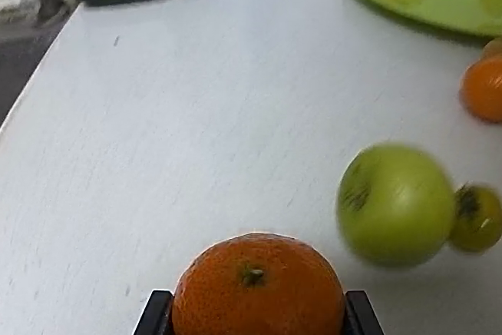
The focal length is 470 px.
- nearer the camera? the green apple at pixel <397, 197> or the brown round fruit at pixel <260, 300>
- the brown round fruit
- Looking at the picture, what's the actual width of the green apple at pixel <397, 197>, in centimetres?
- approx. 4.8 centimetres
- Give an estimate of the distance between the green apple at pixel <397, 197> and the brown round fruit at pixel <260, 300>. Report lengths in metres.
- approx. 0.091 metres
